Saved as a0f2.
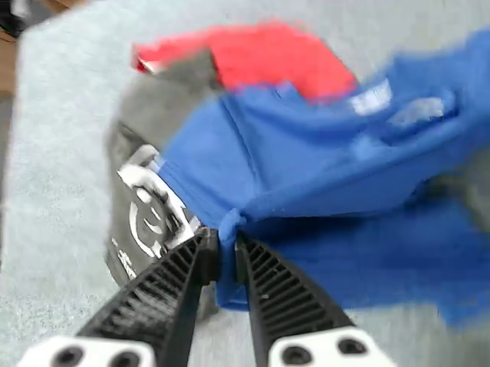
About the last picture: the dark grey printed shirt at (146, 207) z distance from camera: 0.336 meters
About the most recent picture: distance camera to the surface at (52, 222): 0.450 meters
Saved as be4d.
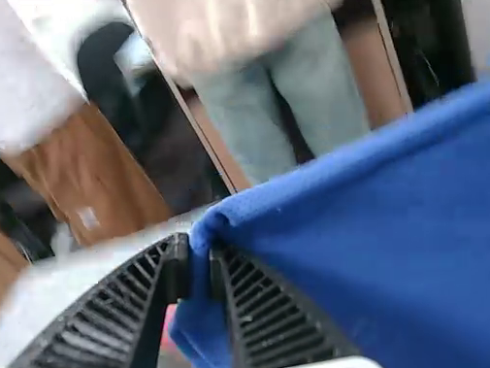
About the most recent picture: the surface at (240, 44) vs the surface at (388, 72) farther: the surface at (388, 72)
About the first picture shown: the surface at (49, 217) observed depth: 0.456 meters
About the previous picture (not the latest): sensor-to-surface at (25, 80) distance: 0.557 meters
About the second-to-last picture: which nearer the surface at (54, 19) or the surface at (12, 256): the surface at (12, 256)
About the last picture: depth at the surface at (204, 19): 0.829 meters
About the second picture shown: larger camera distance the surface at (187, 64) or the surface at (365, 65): the surface at (365, 65)
